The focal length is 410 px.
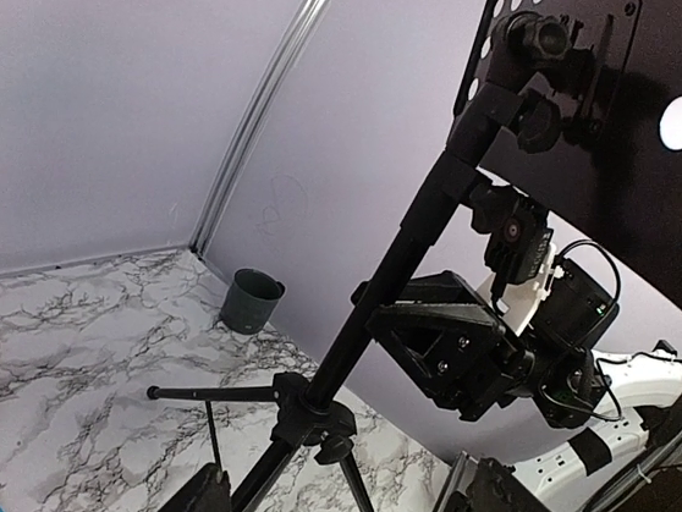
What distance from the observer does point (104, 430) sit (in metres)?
0.408

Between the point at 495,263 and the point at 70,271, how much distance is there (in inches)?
26.06

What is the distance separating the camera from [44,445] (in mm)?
345

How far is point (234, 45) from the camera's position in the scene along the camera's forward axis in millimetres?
674

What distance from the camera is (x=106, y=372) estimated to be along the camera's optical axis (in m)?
0.484

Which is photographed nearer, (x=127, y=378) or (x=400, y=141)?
(x=127, y=378)

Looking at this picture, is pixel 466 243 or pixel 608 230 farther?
pixel 466 243

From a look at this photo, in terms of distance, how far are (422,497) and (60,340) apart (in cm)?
58.8

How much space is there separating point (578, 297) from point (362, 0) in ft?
2.270

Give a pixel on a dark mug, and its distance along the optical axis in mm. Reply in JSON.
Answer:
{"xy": [251, 302], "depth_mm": 677}

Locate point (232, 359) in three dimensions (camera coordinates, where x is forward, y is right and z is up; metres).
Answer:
(0.642, -0.177, -0.168)

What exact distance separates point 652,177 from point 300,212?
0.717 metres

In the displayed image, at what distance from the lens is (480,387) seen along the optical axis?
24.2 centimetres

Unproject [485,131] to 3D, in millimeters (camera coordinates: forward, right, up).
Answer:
(188, 71, 62)

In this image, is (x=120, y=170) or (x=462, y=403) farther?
(x=120, y=170)

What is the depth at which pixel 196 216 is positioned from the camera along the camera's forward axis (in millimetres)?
880

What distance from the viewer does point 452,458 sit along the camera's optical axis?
0.709m

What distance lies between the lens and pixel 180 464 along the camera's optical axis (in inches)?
16.84
